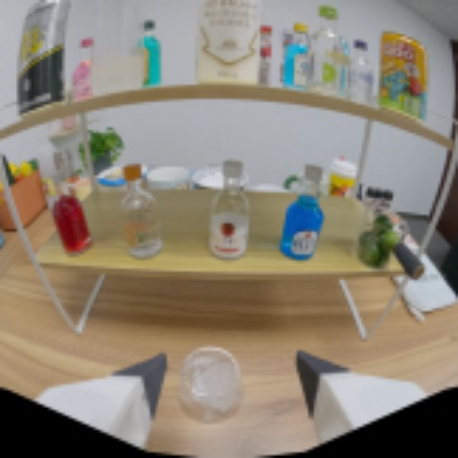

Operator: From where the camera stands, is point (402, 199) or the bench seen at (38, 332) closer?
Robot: The bench seen at (38, 332)
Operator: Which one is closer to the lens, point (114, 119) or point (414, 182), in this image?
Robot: Point (114, 119)
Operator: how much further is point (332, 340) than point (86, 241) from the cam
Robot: 8.3 cm
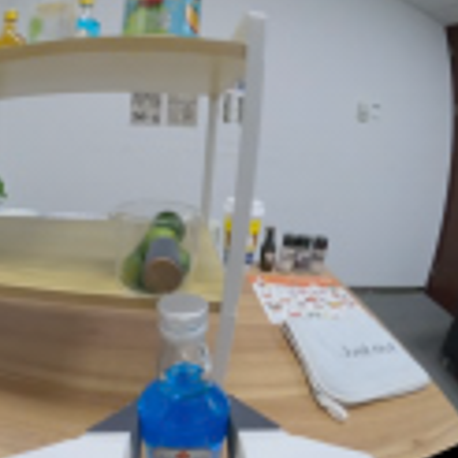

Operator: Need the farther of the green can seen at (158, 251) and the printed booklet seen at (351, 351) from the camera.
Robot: The printed booklet
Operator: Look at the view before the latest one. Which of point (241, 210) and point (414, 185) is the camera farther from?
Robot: Point (414, 185)
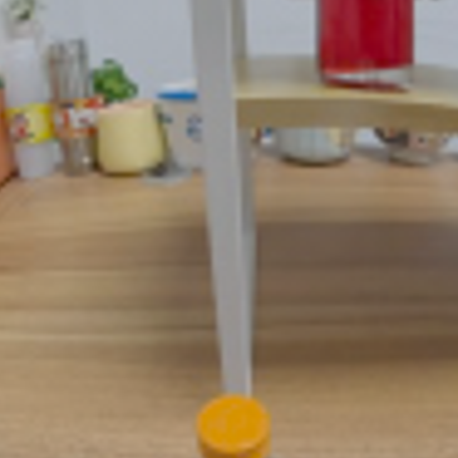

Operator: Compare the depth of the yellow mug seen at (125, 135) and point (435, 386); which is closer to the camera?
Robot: Point (435, 386)
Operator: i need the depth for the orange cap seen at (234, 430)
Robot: 9.5 cm
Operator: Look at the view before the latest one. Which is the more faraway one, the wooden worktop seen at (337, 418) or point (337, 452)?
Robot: The wooden worktop seen at (337, 418)
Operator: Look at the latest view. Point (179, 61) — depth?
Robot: 187.1 cm
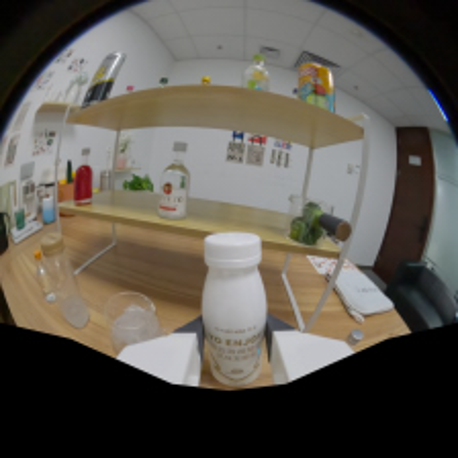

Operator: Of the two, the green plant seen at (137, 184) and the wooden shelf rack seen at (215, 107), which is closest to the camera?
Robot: The wooden shelf rack
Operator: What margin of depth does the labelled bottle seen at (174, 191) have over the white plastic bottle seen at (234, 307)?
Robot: 10.9 cm
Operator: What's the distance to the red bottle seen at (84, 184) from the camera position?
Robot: 21.5 cm
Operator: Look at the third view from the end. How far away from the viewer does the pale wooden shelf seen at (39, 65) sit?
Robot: 18.0 cm
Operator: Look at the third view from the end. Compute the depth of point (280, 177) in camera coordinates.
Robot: 213.8 cm
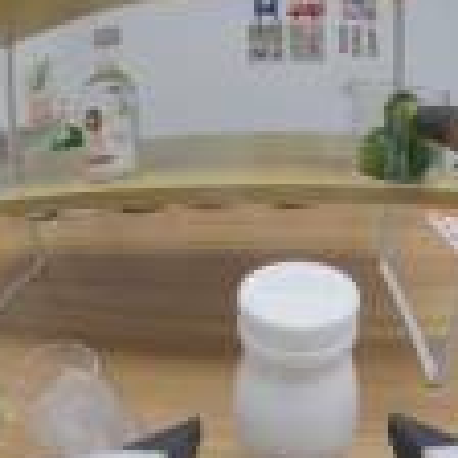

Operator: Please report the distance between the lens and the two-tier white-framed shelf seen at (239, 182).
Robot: 19.0 cm
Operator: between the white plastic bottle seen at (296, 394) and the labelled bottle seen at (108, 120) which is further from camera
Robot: The labelled bottle
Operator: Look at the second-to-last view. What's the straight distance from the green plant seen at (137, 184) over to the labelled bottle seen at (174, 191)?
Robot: 135.0 cm
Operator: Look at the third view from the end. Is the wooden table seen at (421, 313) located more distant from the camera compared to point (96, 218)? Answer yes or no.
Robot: No
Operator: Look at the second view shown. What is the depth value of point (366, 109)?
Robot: 211.0 cm
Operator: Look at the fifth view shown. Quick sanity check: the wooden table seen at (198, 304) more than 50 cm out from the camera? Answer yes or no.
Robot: No
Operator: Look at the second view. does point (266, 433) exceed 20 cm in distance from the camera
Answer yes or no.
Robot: No
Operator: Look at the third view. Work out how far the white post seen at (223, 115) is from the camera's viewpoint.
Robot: 13.7 cm
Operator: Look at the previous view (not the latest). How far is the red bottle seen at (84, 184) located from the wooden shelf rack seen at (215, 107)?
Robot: 24.1 cm
